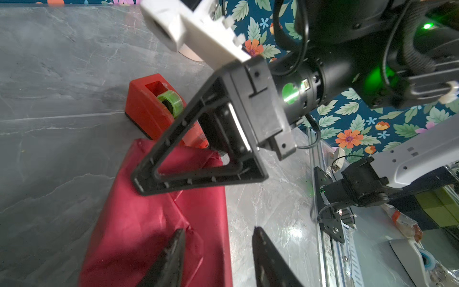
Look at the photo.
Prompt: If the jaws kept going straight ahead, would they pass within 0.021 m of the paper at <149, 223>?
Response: no

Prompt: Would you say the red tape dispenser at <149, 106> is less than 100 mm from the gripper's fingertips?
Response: no

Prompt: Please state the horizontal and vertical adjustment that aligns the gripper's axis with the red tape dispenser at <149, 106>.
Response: 0.102 m left and 0.029 m up

